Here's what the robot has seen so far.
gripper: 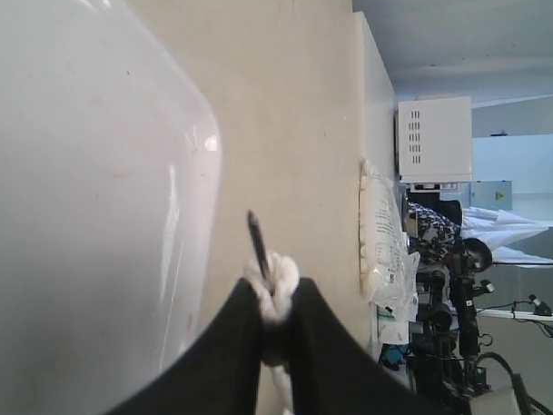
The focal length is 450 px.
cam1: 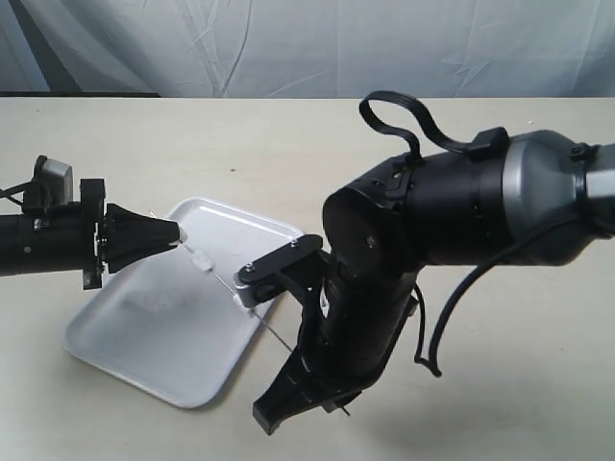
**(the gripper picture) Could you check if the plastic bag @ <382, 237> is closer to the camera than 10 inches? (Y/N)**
N

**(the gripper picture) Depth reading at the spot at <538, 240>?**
156.6 inches

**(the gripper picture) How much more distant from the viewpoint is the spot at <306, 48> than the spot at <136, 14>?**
12.6 inches

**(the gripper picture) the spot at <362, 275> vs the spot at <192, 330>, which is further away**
the spot at <362, 275>

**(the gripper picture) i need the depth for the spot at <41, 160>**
6.4 inches

